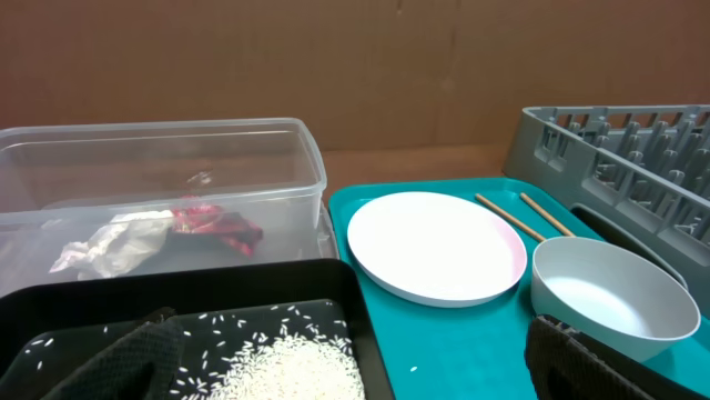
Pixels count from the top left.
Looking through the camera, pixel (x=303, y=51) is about 54.2 centimetres away.
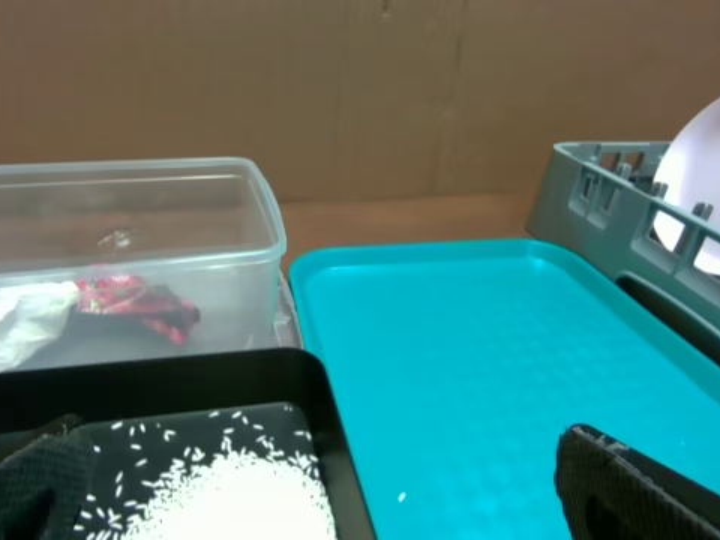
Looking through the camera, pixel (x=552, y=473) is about 29.9 centimetres away.
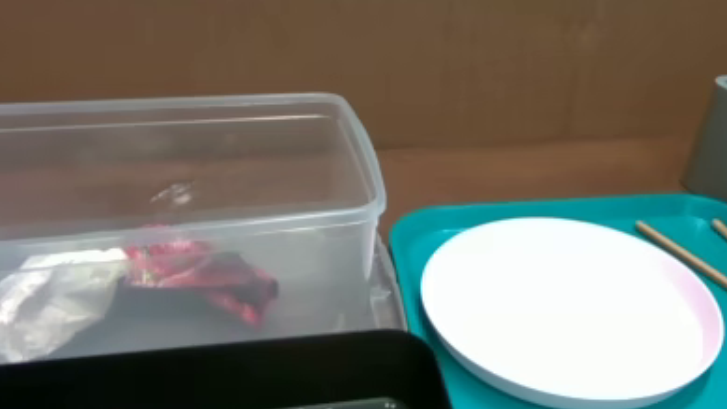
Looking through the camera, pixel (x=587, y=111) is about 64.1 centimetres away.
